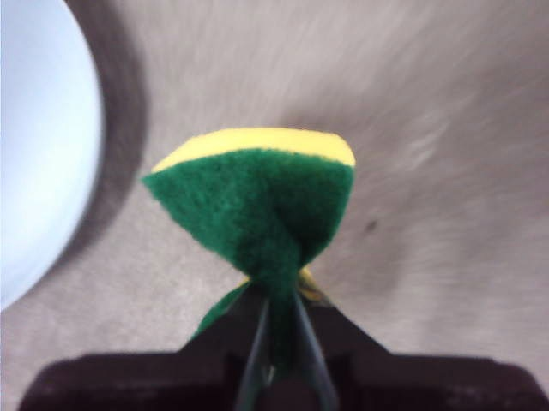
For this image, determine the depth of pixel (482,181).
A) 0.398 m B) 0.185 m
B)
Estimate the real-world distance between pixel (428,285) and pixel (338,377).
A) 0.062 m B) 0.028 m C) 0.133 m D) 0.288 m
C)
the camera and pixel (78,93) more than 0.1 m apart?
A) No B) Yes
B)
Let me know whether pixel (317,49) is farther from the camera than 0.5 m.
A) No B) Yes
A)
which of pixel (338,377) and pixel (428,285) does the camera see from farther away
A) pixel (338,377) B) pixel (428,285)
B)
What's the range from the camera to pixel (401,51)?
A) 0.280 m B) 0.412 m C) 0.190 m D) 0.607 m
C)
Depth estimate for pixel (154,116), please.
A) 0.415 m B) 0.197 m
B)
